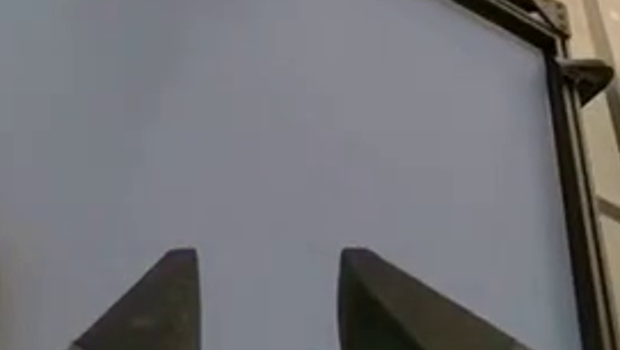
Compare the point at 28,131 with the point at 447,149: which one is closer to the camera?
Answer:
the point at 28,131
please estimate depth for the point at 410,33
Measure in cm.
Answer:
74.5 centimetres
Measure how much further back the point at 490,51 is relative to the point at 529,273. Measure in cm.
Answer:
17.9 centimetres
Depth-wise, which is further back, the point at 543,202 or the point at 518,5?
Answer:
the point at 518,5
